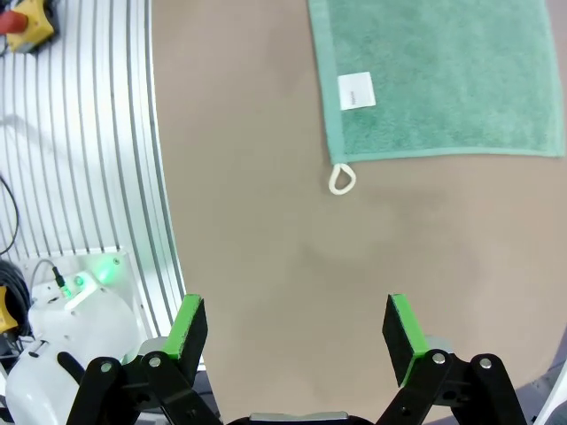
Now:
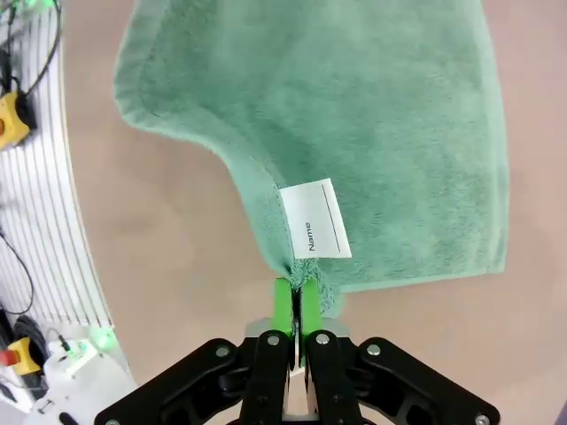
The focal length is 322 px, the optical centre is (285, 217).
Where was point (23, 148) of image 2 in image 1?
[35, 56]
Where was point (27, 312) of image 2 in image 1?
[4, 255]
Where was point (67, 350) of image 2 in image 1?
[61, 286]
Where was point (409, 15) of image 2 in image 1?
out of view
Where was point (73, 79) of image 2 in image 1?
out of view
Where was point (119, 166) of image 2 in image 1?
[213, 24]
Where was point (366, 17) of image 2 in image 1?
out of view
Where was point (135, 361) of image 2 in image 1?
[183, 253]
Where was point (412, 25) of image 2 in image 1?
out of view
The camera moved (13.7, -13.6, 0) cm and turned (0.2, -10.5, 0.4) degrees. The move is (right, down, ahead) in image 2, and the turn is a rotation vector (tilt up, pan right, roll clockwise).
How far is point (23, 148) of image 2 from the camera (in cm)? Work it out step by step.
Match in image 1: (35, 56)
Lens distortion: too large to triangulate
Depth by eye ~ 43.8 cm
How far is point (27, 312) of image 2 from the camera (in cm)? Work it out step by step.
Match in image 1: (4, 255)
Lens distortion: too large to triangulate
Depth by eye ~ 53.5 cm
